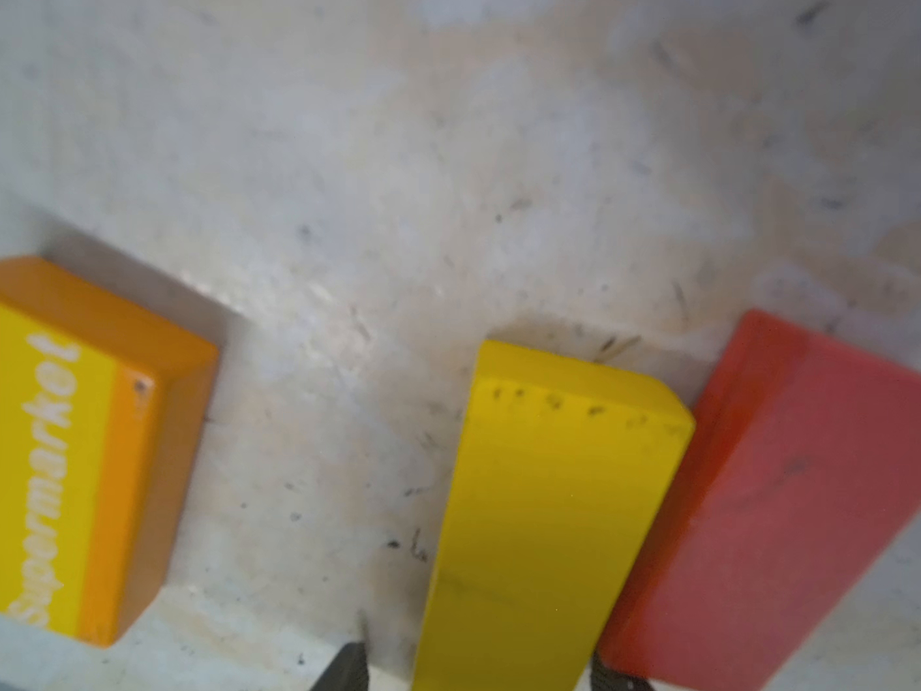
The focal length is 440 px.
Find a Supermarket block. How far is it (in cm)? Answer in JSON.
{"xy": [62, 445], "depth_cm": 6.1}
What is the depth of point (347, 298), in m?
0.064
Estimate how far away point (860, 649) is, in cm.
9.2
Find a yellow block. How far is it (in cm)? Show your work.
Position in the image: (543, 527)
Edges: (438, 552), (620, 591)
Apparent size = √((620 − 438)² + (591 − 552)²) = 186 px
Physical size ≈ 2.8 cm
Distance from the camera = focal length × physical size ÷ apparent size = 440 × 2.8 ÷ 186 = 6.6 cm
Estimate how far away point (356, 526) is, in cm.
8.2
